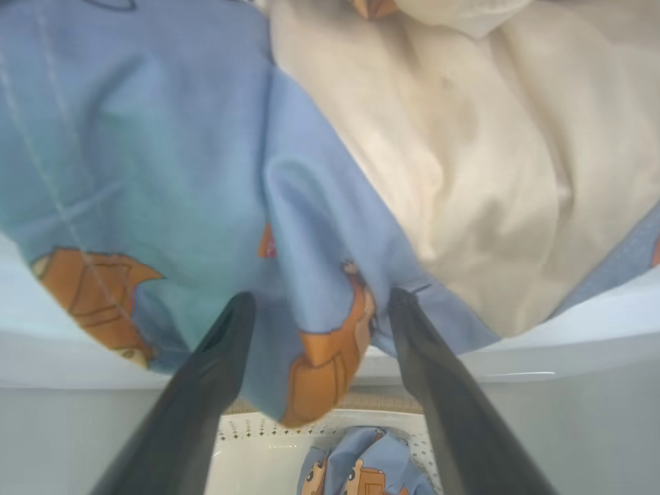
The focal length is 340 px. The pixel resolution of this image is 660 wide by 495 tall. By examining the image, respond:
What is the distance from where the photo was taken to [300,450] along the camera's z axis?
0.313m

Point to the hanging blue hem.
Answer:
(311,344)

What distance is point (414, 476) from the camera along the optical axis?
289 millimetres

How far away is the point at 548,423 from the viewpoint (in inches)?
15.31

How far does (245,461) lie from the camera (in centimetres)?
31.1

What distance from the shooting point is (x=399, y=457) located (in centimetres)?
28.7

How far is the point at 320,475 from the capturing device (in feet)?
0.945

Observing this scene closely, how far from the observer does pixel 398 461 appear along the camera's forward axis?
286 millimetres

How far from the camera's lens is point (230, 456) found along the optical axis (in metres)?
0.312
